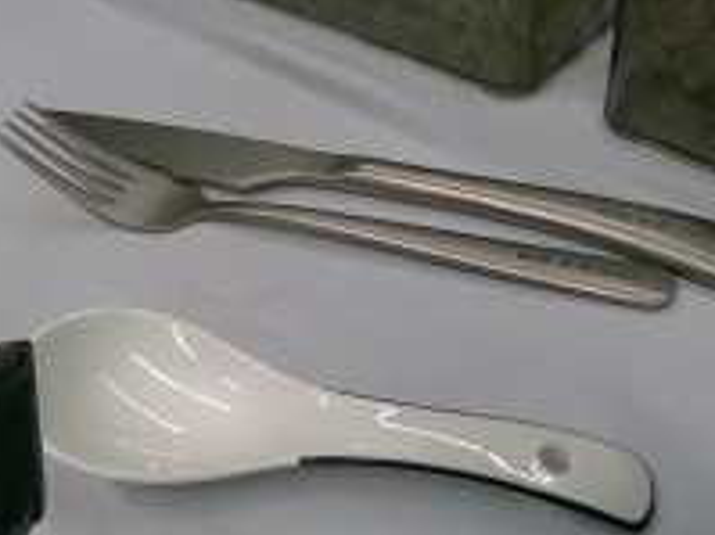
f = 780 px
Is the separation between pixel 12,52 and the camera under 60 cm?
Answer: yes
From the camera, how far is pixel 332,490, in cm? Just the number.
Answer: 16.2
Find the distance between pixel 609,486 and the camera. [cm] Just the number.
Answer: 15.1
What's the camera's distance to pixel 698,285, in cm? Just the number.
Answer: 19.0
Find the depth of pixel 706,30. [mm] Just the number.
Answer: 195
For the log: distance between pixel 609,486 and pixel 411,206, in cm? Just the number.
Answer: 9.9
